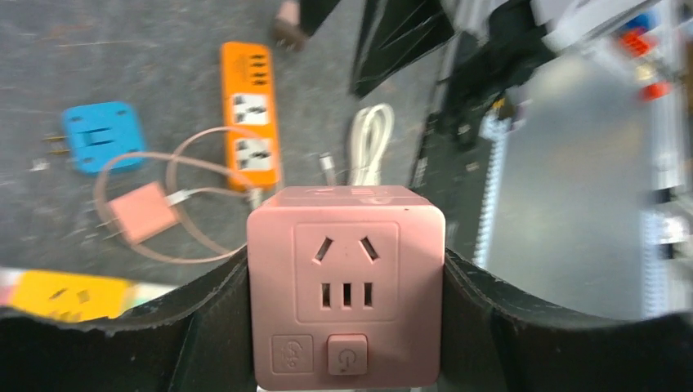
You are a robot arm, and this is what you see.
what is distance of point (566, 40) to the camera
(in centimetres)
36 cm.
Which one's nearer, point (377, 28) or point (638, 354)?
Point (638, 354).
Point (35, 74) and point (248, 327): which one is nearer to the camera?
Point (248, 327).
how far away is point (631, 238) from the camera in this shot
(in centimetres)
61 cm.
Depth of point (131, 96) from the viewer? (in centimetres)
35 cm.
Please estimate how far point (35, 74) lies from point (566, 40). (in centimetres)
52 cm.
